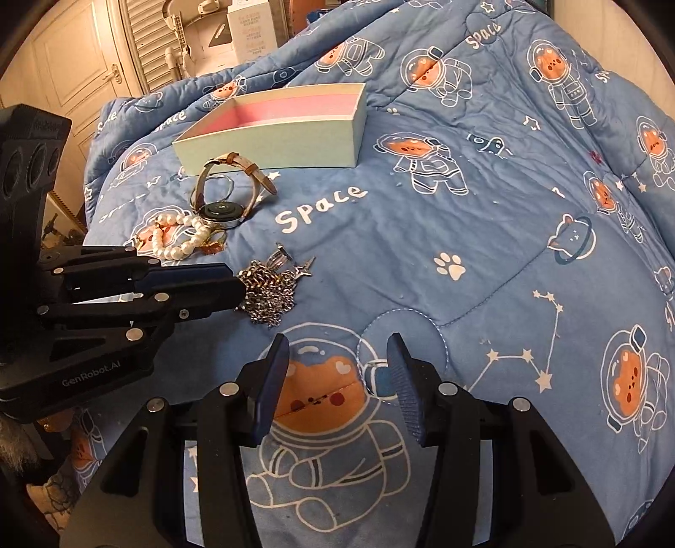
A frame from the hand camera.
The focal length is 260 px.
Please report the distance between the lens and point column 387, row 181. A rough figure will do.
209 mm
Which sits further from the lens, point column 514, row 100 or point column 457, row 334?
point column 514, row 100
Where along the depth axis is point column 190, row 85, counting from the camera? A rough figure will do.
325 mm
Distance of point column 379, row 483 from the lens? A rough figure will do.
89 mm
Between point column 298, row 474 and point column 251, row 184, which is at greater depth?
point column 251, row 184
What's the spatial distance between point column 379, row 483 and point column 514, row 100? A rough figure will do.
431 mm
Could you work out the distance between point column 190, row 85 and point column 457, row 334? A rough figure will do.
540 mm
